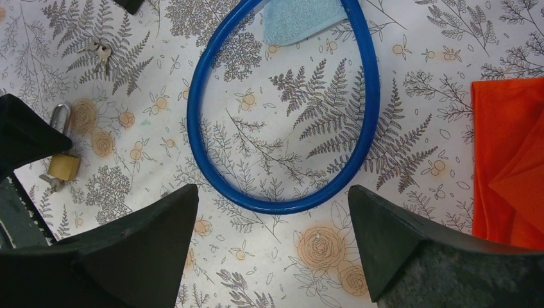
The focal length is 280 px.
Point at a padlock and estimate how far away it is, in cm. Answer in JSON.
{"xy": [63, 165], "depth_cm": 29.6}
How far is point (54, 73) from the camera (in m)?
0.312
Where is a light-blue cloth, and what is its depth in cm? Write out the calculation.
Location: (295, 18)
Edges: (263, 22), (336, 22)
Apparent size = 336 - 263 = 73 px
Physical size ≈ 6.6 cm
Depth = focal length × physical size / apparent size = 280 × 6.6 / 73 = 25.3 cm
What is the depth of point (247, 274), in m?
0.265
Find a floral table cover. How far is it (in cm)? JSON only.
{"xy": [284, 106], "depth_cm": 26.0}
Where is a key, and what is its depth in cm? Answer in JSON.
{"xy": [93, 44], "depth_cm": 29.9}
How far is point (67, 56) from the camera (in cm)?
31.0
